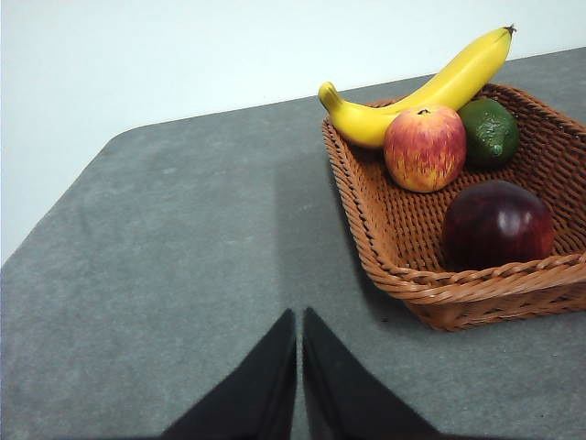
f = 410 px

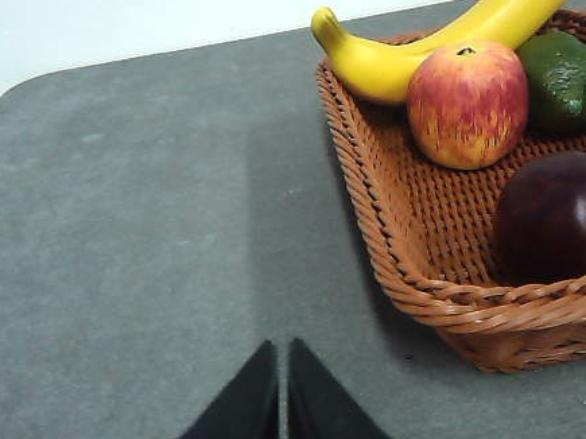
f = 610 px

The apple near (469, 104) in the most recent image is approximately 68 mm in width.
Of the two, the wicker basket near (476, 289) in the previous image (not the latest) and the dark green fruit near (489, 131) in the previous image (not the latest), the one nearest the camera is the wicker basket.
